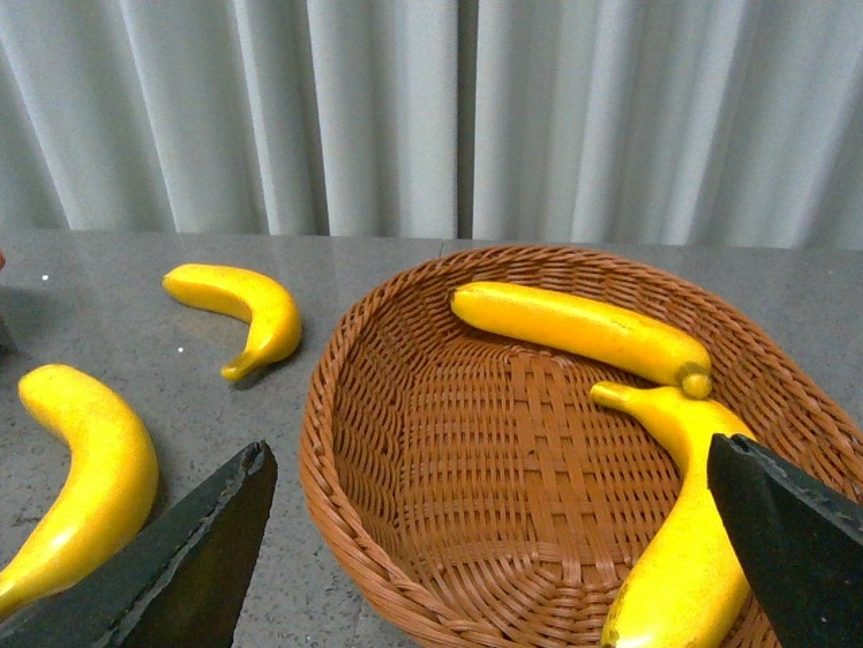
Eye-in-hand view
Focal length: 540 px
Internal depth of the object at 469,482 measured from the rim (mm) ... 61 mm
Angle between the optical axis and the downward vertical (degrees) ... 60 degrees
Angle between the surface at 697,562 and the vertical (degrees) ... 78 degrees
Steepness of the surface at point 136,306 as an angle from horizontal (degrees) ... 0 degrees
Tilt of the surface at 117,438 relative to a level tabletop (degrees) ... 17 degrees
